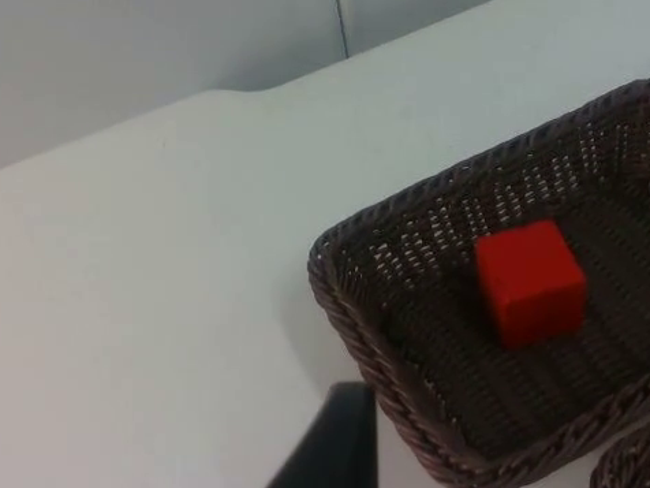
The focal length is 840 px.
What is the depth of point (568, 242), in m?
0.56
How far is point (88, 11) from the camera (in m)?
0.62
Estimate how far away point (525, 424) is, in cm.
47.5
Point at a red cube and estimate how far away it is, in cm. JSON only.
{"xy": [533, 280], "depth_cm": 47.4}
